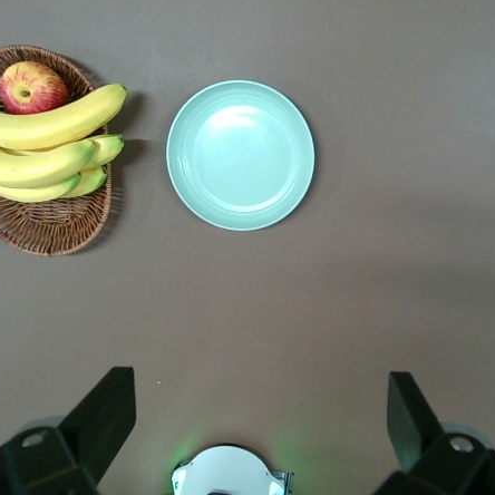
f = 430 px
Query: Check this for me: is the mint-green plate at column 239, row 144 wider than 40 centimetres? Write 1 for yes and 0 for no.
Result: 0
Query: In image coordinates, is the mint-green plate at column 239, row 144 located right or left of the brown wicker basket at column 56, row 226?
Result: right
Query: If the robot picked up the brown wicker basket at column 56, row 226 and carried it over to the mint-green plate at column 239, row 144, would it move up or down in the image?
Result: up
